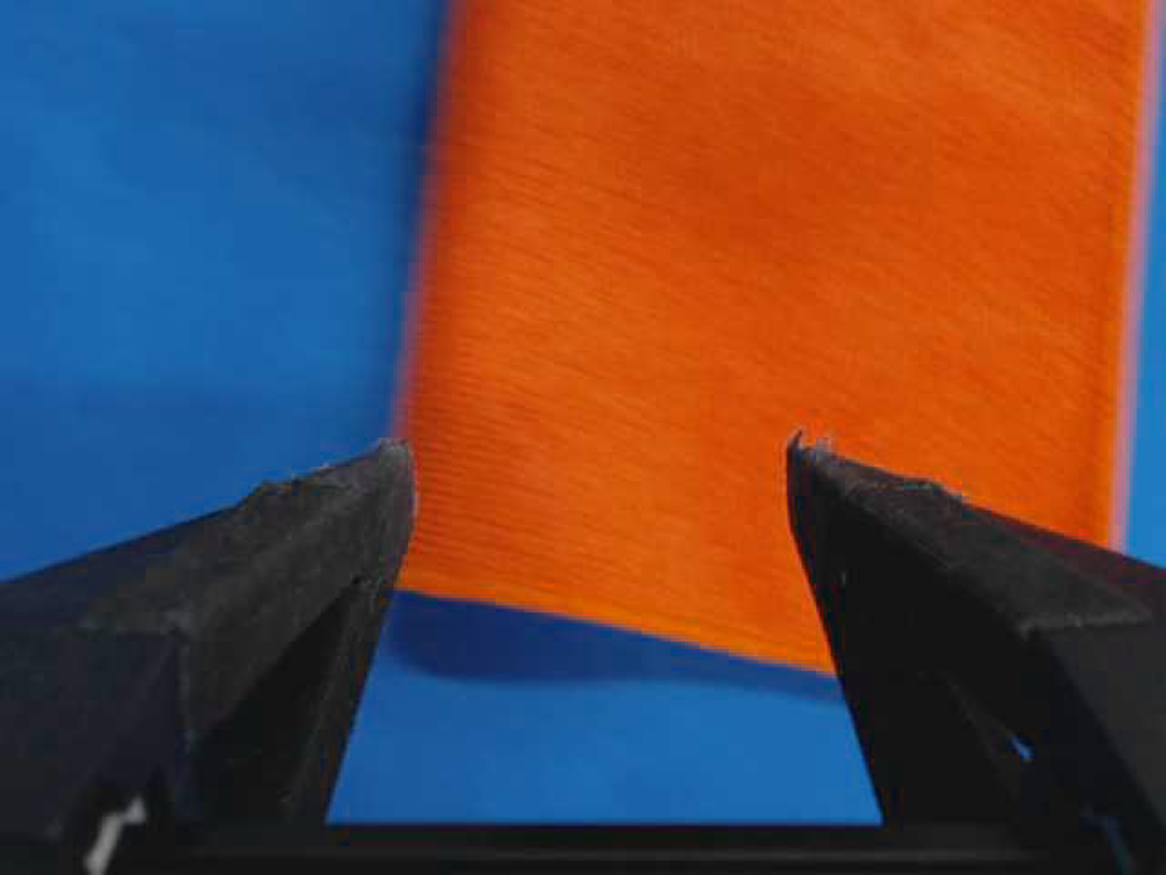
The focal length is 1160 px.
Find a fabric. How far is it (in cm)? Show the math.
Pixel: (726, 226)
Endpoints: (419, 305), (1128, 342)
Size in the image = √((1128 − 419)² + (342 − 305)²) = 710 px
Actual size ≈ 14.2 cm
Distance = focal length × actual size / size in the image = 1160 × 14.2 / 710 = 23.2 cm
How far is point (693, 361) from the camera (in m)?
0.23
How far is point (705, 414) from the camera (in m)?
0.22
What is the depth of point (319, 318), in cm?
23.0
